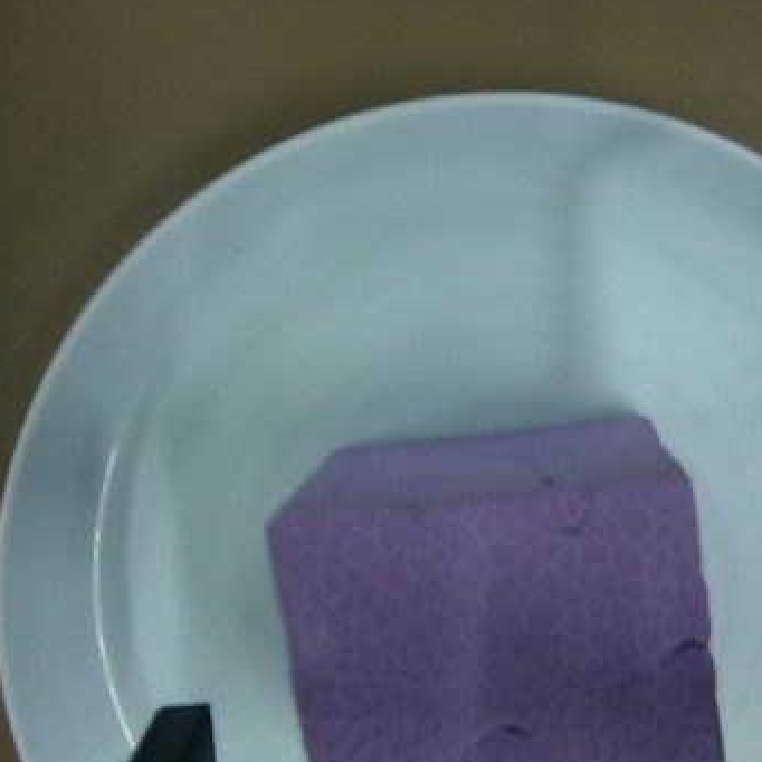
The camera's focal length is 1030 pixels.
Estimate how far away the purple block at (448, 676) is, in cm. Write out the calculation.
True span ≈ 6.6 cm
Endpoints: (294, 694), (709, 646)
Span in the image = √((709 − 294)² + (694 − 646)²) = 418 px
Distance = focal length × true span / span in the image = 1030 × 6.6 / 418 = 16.3 cm
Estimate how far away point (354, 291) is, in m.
0.21
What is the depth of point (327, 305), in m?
0.21
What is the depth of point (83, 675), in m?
0.22
